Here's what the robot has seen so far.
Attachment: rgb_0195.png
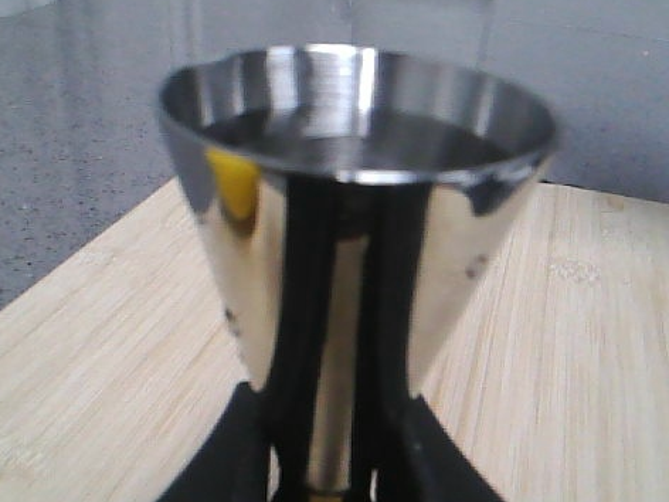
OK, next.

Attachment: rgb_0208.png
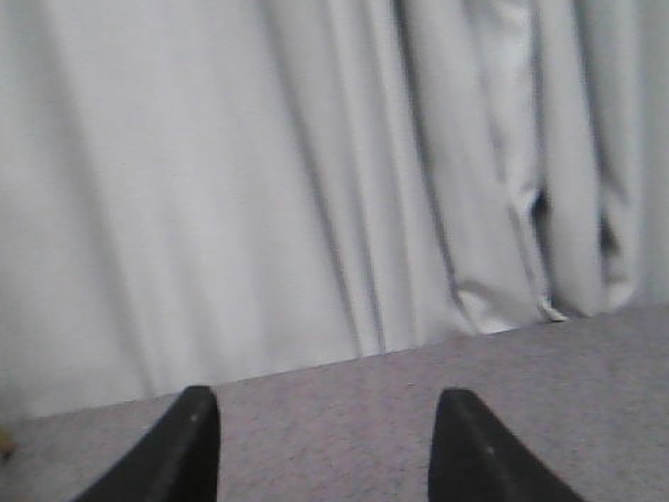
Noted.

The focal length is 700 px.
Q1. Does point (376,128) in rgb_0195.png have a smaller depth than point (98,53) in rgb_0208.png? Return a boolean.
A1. true

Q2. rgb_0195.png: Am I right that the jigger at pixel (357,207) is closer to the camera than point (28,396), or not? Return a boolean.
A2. true

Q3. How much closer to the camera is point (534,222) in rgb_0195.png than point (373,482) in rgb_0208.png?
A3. 0.182 m

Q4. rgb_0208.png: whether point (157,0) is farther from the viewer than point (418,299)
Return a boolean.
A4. false

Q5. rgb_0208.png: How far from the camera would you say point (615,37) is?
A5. ~0.605 m

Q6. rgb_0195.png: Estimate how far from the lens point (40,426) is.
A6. ~0.197 m

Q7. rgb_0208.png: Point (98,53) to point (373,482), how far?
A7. ~0.406 m

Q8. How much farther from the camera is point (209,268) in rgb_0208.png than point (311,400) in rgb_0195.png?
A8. 0.550 m

